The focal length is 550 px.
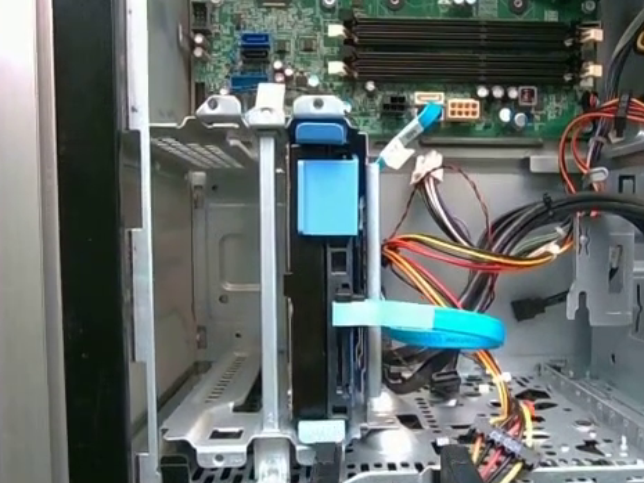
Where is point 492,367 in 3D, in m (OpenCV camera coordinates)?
(0.085, 0.063, 0.267)

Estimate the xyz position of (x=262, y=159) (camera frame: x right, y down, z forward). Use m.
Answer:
(-0.021, -0.028, 0.194)

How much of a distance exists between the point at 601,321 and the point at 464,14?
0.20m

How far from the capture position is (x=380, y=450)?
8.35 inches

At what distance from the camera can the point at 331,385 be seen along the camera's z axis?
198 millimetres

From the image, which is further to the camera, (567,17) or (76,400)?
(567,17)

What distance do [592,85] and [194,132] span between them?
0.809ft

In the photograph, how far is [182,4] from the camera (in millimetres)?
313

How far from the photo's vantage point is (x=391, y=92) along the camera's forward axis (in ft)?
1.07

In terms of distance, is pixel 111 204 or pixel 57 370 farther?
pixel 57 370

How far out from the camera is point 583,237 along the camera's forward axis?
0.29 m

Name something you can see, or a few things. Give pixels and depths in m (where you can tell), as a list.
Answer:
- disk (317, 323): 0.197 m
- blue flat cable (427, 325)

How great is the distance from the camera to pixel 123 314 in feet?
0.58

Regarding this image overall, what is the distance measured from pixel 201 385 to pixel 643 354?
0.23 metres

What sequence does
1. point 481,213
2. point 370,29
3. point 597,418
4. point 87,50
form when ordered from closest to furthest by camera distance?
point 87,50 → point 597,418 → point 370,29 → point 481,213

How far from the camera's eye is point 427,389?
31.6 centimetres

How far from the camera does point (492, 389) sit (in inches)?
12.24

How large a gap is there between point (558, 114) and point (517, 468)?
23.0cm
